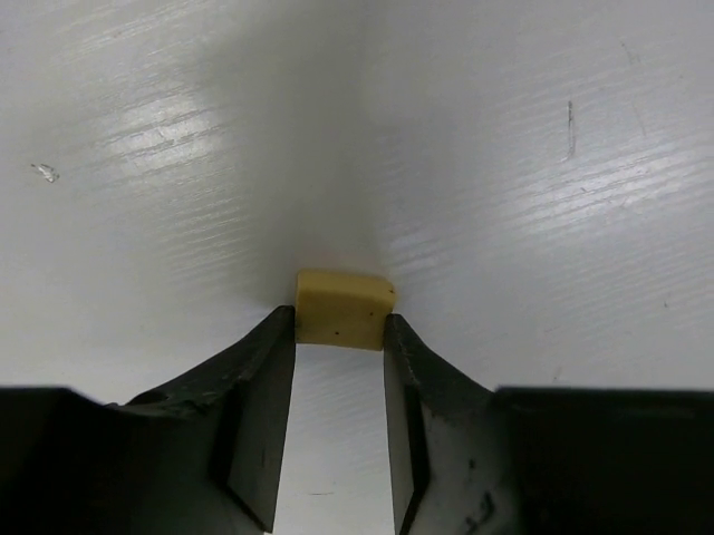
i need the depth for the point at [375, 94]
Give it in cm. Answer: From the viewpoint of this photo, the point at [375, 94] is 12 cm away.
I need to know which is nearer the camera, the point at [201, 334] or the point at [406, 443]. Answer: Comparing the point at [201, 334] with the point at [406, 443], the nearer to the camera is the point at [406, 443].
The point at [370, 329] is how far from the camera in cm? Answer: Looking through the camera, the point at [370, 329] is about 14 cm away.
